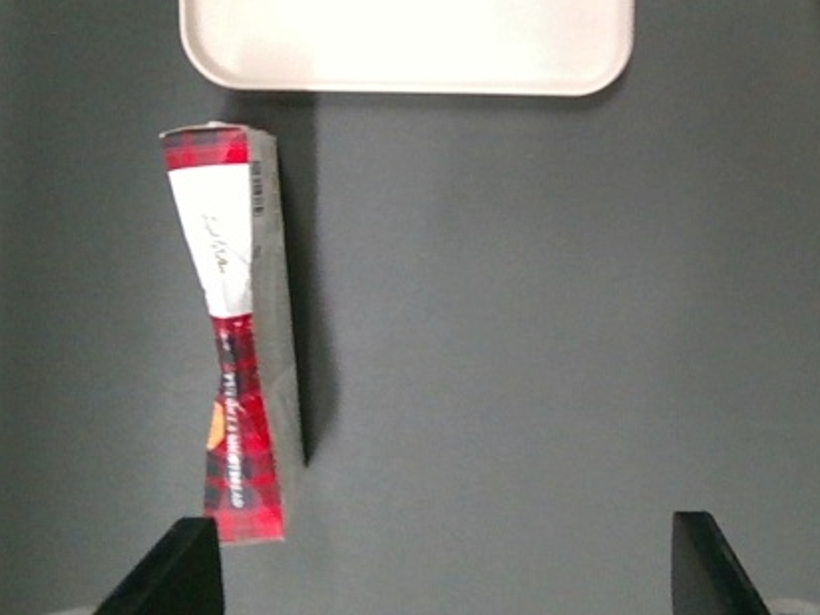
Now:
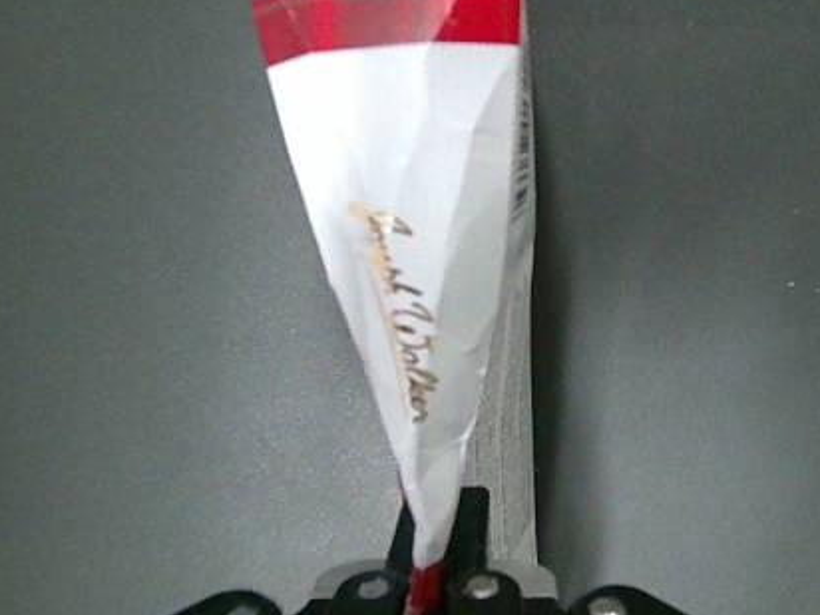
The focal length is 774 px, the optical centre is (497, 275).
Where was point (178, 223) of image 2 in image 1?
[132, 226]
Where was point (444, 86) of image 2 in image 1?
[238, 178]
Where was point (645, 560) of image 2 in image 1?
[360, 388]
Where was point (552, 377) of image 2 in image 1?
[312, 299]
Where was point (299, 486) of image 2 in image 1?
[190, 354]
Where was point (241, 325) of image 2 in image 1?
[163, 275]
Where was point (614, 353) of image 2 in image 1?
[341, 287]
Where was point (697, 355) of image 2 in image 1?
[380, 288]
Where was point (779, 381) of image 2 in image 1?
[418, 300]
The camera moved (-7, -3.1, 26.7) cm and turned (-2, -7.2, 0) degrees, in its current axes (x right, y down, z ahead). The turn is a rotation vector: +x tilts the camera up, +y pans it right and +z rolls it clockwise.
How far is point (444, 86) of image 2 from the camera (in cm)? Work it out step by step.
Same point in image 1: (238, 178)
Lens distortion: small
Without the rotation = (238, 178) rotated by (2, 7.2, 0) degrees = (341, 154)
Disparity in x = 341 - 444 = -103 px
Pixels from centre = 341 - 497 = -156 px
Depth = (focal length * move right - pixels from centre * move ahead) / disparity = (774 * (-7) - (-156) * 26.7) / (-103) = (-5418 - (-4165.2)) / (-103) = -1252.8 / (-103) = 12.2 cm
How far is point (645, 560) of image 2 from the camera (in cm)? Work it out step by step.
Same point in image 1: (360, 388)
Lens distortion: small
Without the rotation = (360, 388) rotated by (2, 7.2, 0) degrees = (459, 359)
Disparity in y = 359 - 560 = -201 px
Pixels from centre = 359 - 275 = 84 px
Depth = (focal length * move down - pixels from centre * move ahead) / disparity = (774 * (-3.1) - 84 * 26.7) / (-201) = (-2399.4 - 2242.8) / (-201) = -4642.2 / (-201) = 23.1 cm
